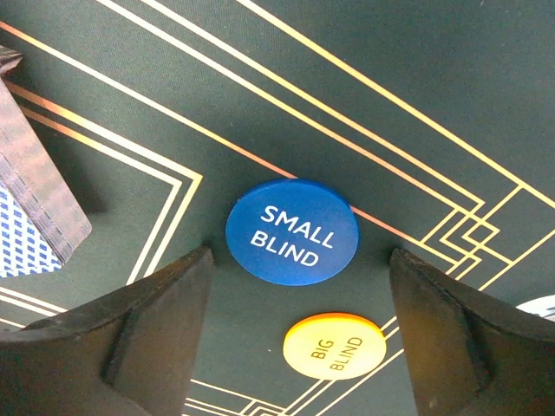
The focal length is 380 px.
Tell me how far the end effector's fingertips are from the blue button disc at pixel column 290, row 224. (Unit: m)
0.019 m
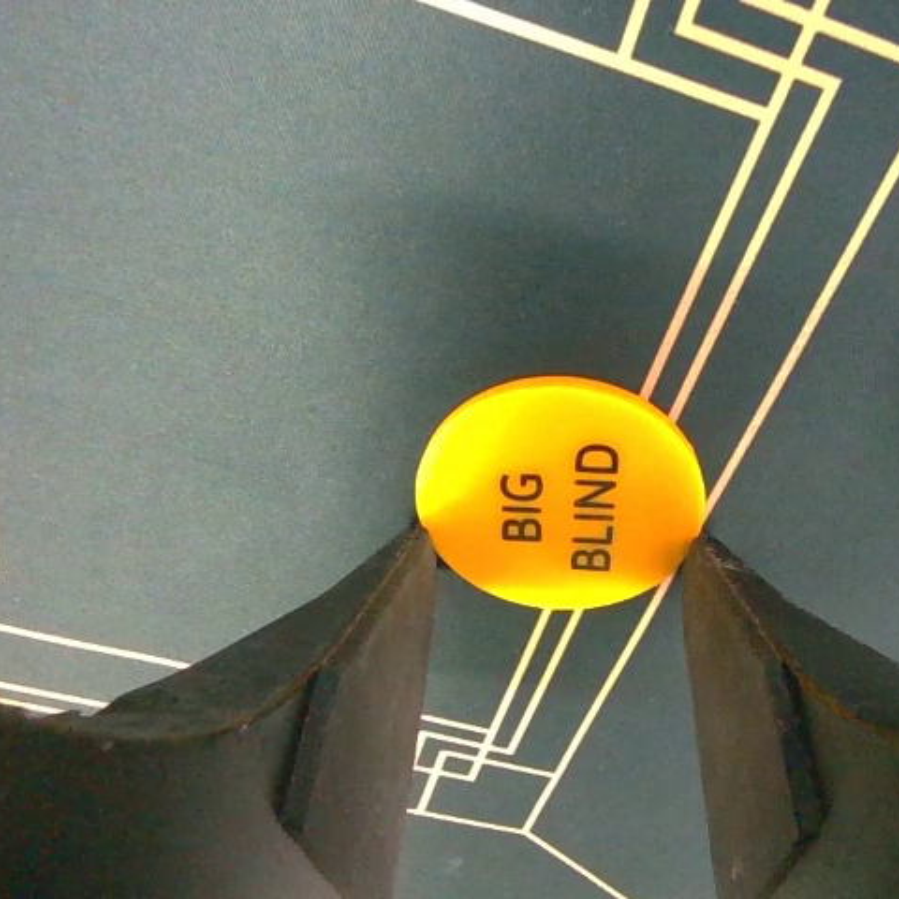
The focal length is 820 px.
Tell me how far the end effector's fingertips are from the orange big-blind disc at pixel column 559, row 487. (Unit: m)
0.019 m
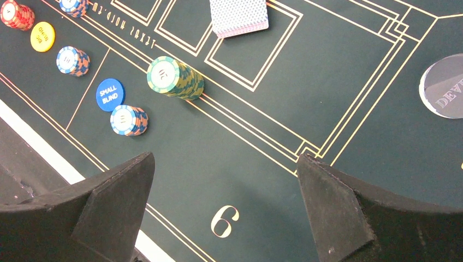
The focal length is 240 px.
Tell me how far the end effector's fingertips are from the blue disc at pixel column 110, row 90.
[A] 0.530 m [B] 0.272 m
B
